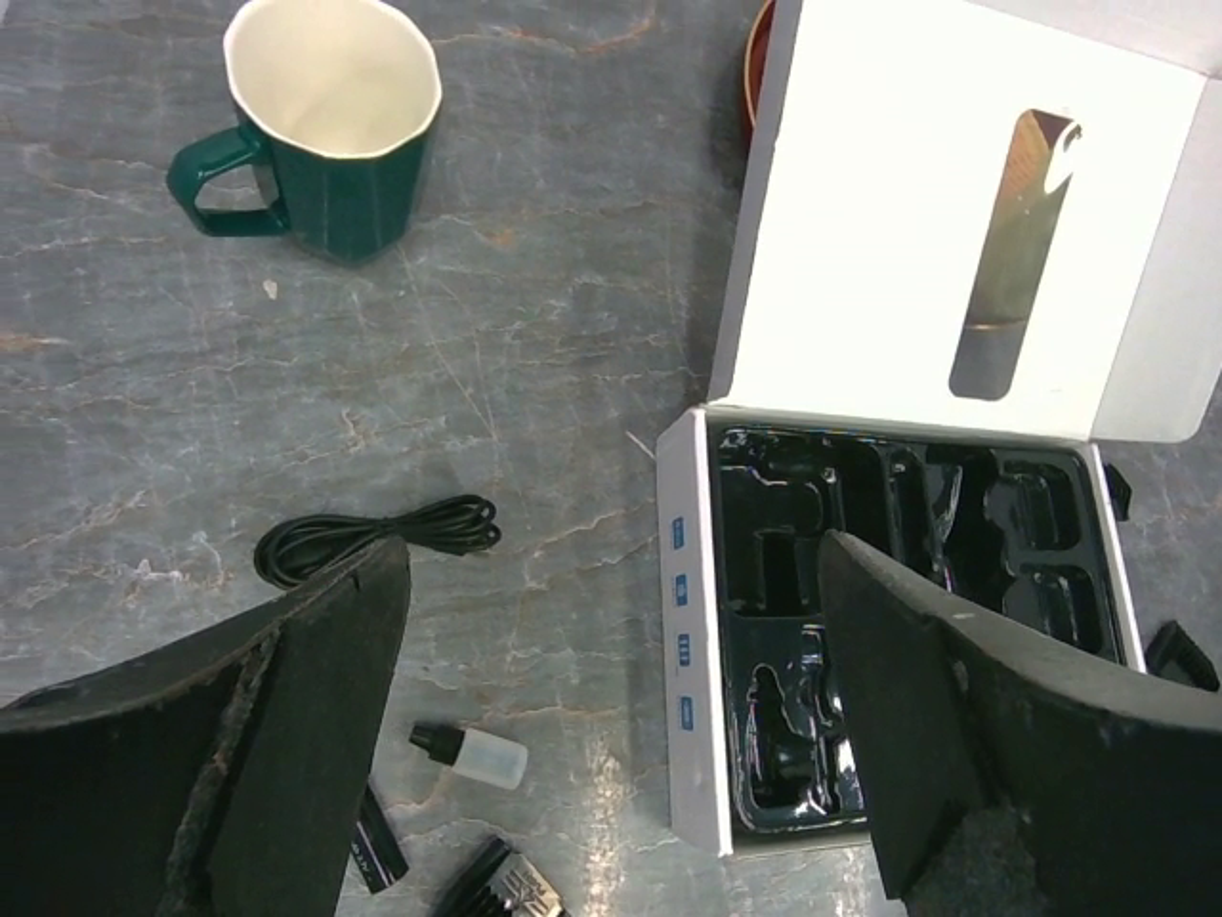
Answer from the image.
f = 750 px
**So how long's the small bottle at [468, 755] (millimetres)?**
~56 millimetres

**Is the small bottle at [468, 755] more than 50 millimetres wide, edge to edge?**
No

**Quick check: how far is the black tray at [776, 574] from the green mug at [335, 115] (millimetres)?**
~316 millimetres

